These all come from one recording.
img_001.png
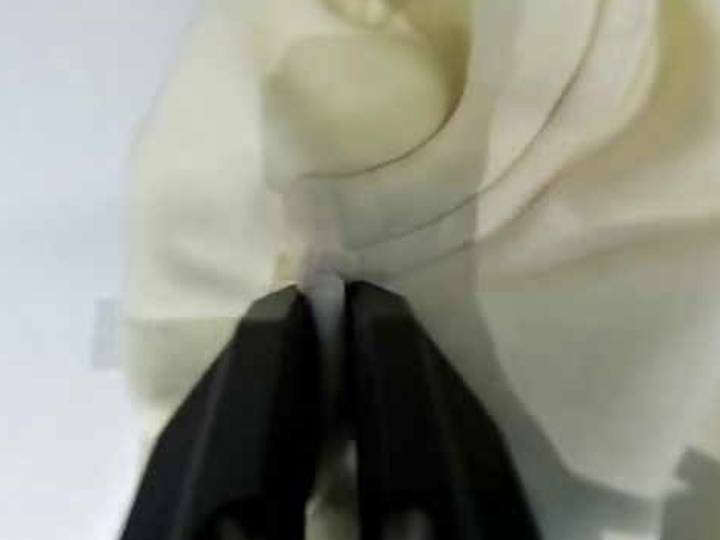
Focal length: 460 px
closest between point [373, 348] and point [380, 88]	Point [373, 348]
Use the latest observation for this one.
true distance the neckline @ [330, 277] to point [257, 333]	1.0 inches
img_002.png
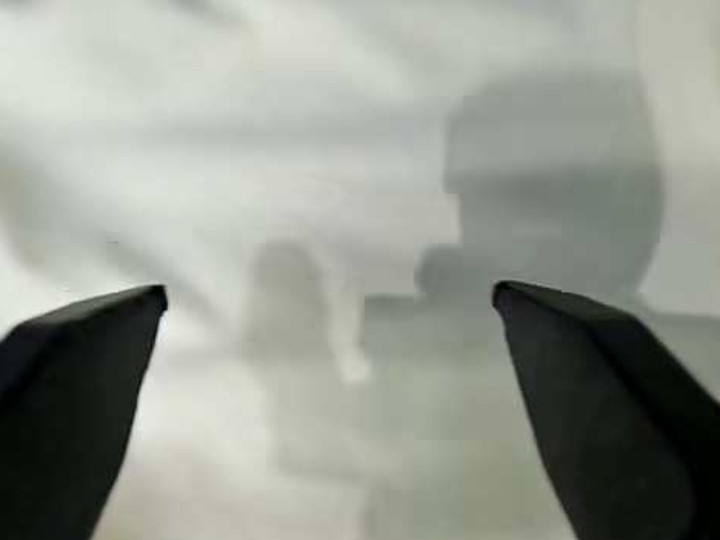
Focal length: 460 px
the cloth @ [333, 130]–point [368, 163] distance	0.6 inches
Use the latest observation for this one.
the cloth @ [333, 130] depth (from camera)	5.8 inches
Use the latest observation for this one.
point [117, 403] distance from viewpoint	3.3 inches
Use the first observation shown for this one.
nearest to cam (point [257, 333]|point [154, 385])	Point [257, 333]
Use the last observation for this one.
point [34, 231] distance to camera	6.5 inches
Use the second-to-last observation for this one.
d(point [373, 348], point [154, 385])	2.2 inches
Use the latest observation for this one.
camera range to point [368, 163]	5.7 inches
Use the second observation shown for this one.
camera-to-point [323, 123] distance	5.8 inches
